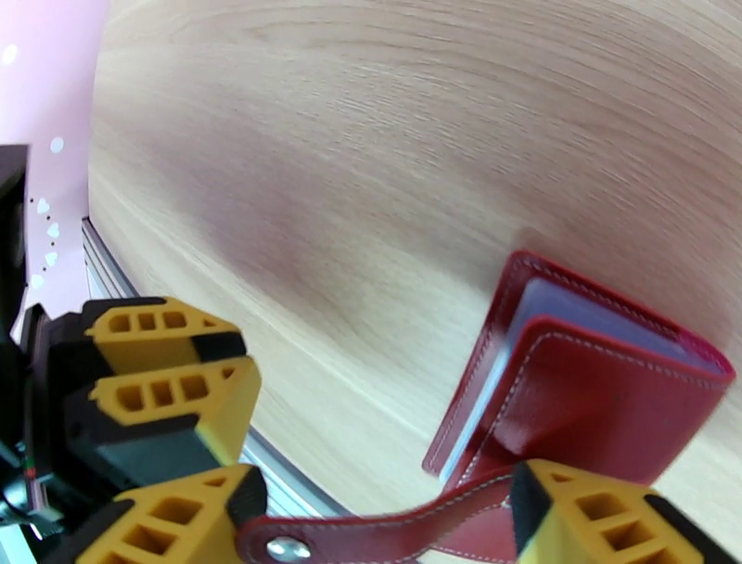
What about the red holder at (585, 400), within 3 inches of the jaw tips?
yep
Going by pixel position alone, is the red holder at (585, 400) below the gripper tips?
nope
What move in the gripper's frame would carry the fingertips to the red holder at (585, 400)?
right 1.9 inches / up 0.9 inches / forward 0.2 inches
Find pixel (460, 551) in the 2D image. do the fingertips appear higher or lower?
higher
